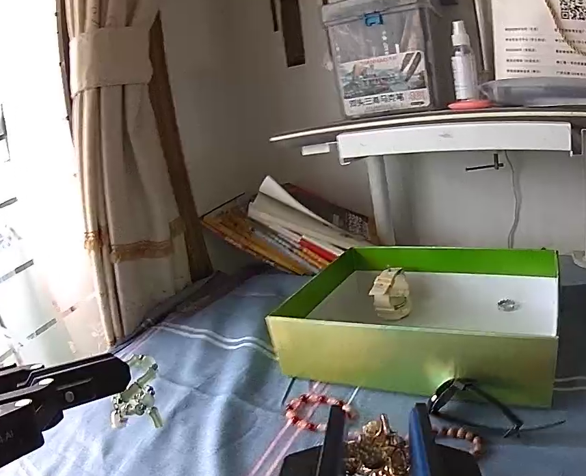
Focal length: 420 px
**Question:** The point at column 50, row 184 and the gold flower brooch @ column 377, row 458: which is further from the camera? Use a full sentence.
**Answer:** Comparing the gold flower brooch @ column 377, row 458 and the point at column 50, row 184, the more distant object is the point at column 50, row 184.

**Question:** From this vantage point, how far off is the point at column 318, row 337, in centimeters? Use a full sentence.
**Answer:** The point at column 318, row 337 lies at roughly 38.9 cm from the camera.

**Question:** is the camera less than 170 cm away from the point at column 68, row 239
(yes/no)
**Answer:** Yes

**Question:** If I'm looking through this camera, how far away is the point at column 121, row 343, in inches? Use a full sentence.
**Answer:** The point at column 121, row 343 lies at roughly 24.4 in from the camera.

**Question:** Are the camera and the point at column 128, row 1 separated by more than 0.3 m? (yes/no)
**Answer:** Yes

